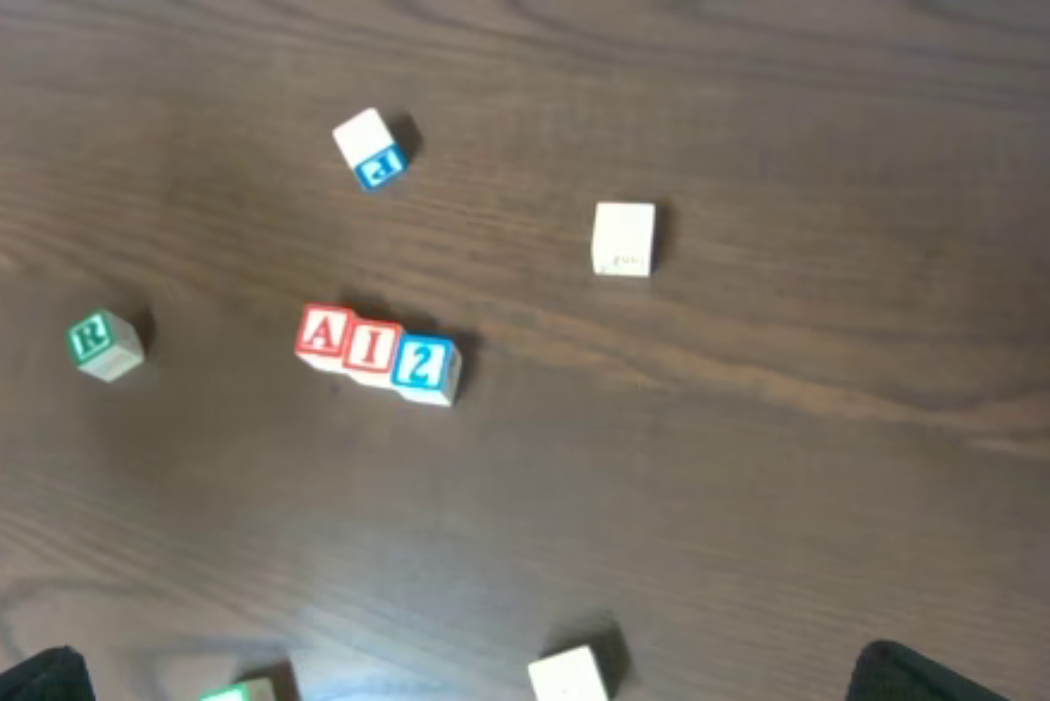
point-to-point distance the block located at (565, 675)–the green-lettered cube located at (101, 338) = 33.3 centimetres
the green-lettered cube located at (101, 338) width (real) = 3.8 centimetres
